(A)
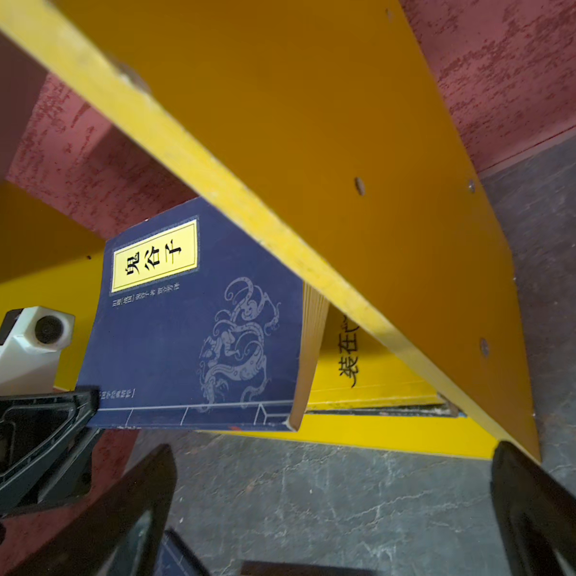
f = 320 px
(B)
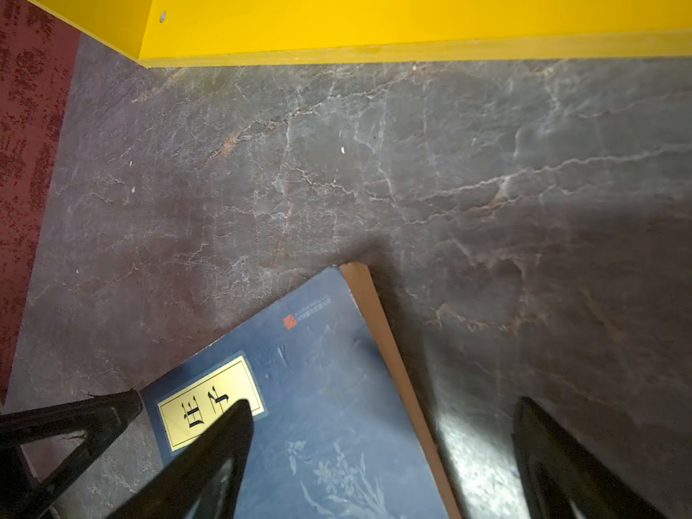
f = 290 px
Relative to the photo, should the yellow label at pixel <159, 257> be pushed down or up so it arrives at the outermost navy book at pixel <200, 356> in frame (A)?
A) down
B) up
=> A)
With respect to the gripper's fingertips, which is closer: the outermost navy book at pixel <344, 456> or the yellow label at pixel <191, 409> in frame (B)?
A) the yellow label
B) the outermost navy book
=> B)
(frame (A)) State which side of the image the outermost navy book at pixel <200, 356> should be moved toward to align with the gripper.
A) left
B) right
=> B)
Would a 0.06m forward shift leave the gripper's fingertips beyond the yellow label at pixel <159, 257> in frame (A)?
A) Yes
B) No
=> B)
